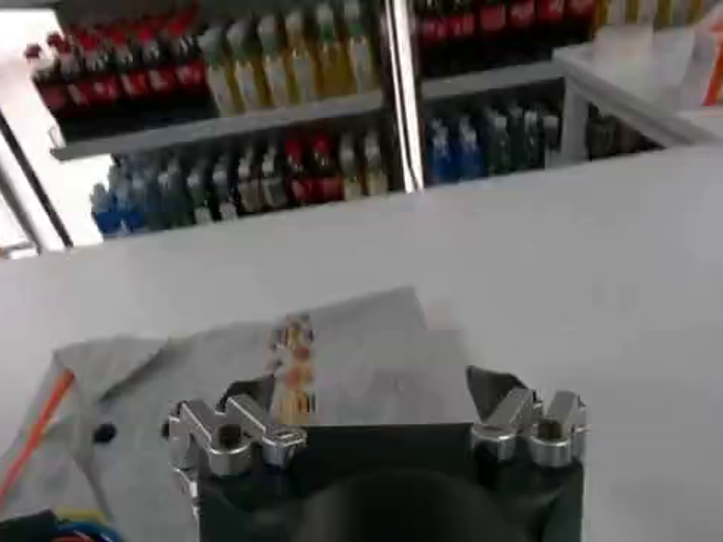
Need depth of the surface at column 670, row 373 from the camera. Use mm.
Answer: 313 millimeters
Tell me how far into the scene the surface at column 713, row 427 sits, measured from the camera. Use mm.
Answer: 277 millimeters
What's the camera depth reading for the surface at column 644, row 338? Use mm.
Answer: 342 millimeters
